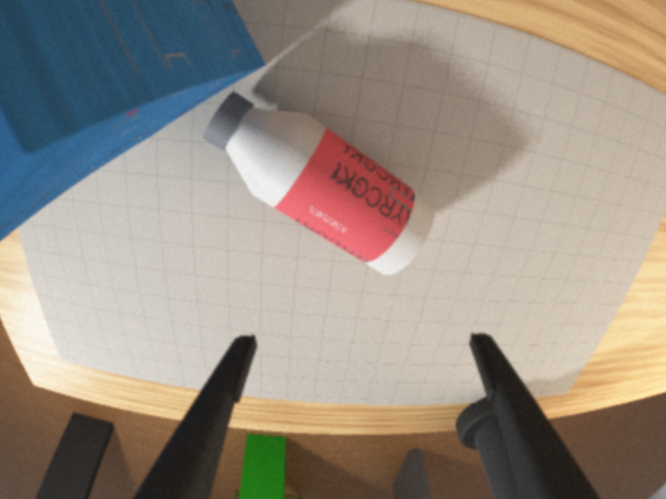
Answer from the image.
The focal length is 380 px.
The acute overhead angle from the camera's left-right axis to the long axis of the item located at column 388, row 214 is 35 degrees.
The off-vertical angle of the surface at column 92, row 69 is 0 degrees.
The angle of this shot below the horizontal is 60 degrees.
